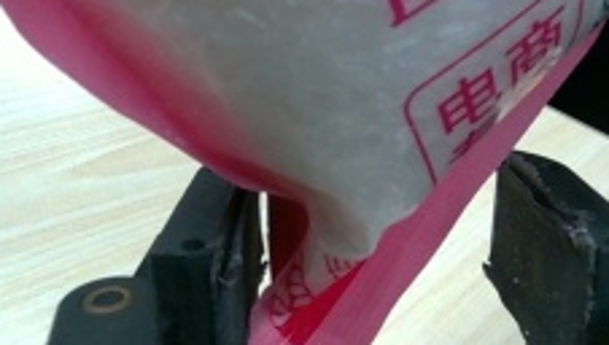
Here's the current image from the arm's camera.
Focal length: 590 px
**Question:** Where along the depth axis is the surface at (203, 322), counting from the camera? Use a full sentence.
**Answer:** In this image, the depth of the surface at (203, 322) is roughly 0.075 m.

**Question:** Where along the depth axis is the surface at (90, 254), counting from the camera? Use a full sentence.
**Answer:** In this image, the depth of the surface at (90, 254) is roughly 0.189 m.

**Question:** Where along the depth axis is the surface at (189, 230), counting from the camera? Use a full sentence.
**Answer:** In this image, the depth of the surface at (189, 230) is roughly 0.079 m.

